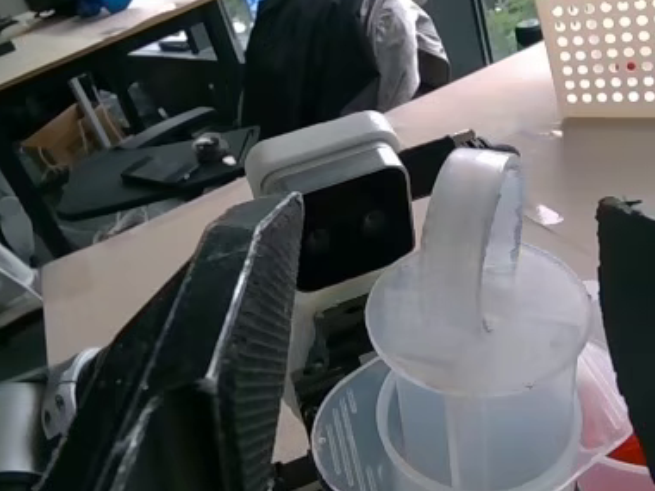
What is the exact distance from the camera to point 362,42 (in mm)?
1172

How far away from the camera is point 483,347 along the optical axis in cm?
12.3

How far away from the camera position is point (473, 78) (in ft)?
2.618

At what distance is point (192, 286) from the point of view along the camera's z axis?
0.073m

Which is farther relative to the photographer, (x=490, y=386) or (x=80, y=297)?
(x=80, y=297)

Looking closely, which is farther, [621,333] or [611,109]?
[611,109]

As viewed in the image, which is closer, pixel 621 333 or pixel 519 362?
pixel 621 333

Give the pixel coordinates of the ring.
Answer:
(469, 240)

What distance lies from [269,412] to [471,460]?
71 millimetres

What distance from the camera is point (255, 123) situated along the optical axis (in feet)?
4.378

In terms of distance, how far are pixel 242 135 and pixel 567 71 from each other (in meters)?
0.768

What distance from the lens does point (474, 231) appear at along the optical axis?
11.8 centimetres

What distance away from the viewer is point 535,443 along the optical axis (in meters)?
0.132

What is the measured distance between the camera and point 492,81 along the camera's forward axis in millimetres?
769

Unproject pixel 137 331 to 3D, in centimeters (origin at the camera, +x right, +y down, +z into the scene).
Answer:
(-1.9, 0.8, 7.0)

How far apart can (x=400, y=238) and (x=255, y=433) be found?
15.4cm

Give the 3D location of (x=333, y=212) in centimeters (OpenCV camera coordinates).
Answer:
(0.2, -1.0, 21.1)

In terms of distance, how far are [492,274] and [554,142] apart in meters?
0.521
